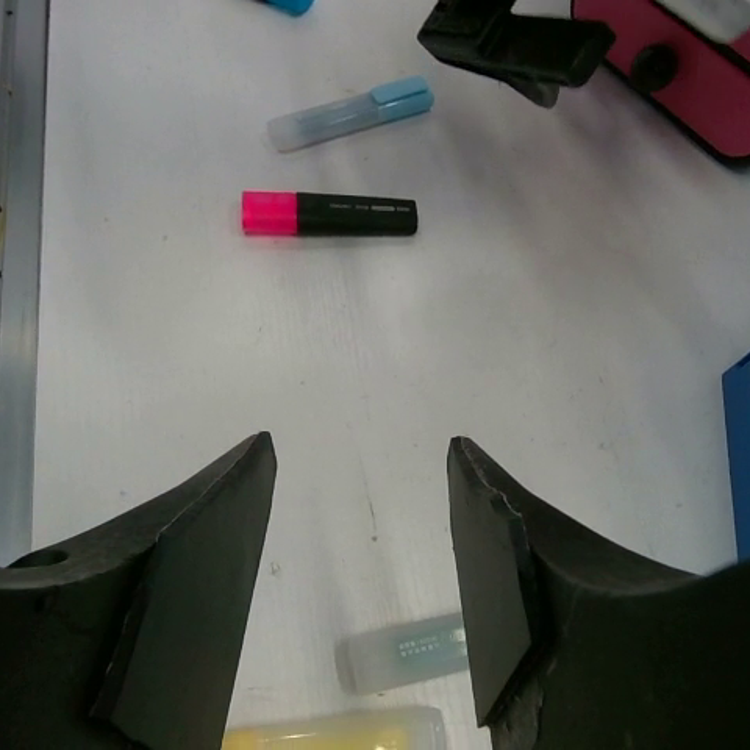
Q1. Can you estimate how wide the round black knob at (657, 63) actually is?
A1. 3 cm

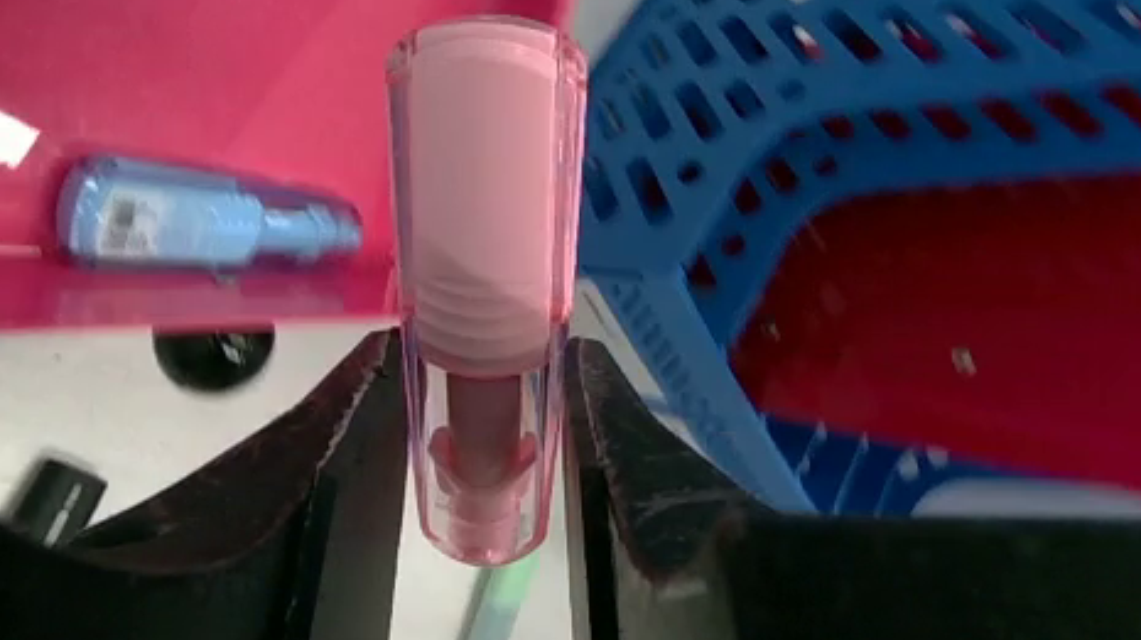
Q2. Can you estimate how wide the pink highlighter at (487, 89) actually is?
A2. 3 cm

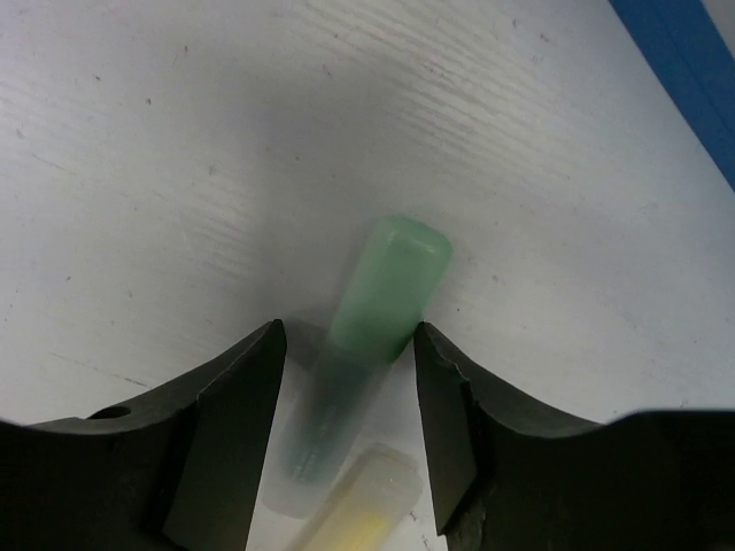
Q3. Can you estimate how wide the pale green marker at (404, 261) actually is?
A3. 2 cm

